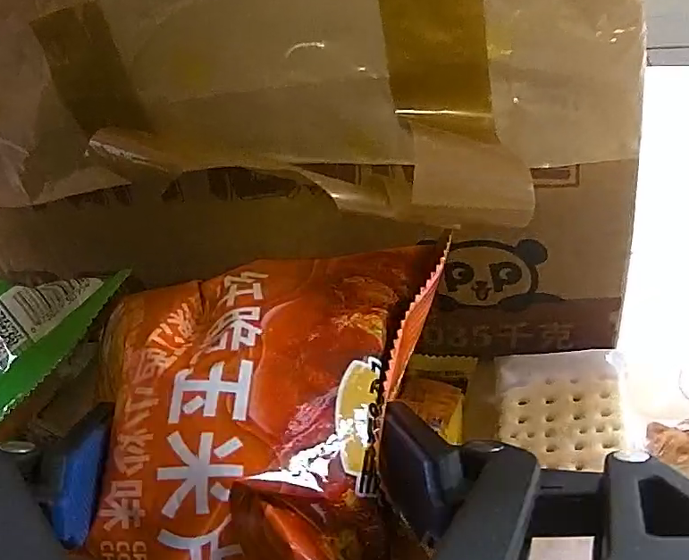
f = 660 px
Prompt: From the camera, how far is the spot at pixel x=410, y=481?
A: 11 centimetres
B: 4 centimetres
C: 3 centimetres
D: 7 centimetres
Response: A: 11 centimetres

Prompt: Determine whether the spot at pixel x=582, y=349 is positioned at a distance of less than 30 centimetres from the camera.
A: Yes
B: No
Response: A: Yes

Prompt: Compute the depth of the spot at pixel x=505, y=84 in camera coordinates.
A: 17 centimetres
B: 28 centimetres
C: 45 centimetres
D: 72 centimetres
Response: A: 17 centimetres

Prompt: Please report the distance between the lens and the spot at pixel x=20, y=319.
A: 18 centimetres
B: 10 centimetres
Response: A: 18 centimetres

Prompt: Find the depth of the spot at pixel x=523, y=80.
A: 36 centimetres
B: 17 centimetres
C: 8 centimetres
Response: B: 17 centimetres

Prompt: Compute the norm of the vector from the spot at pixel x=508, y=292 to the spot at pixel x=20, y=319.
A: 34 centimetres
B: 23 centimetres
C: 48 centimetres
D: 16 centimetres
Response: D: 16 centimetres

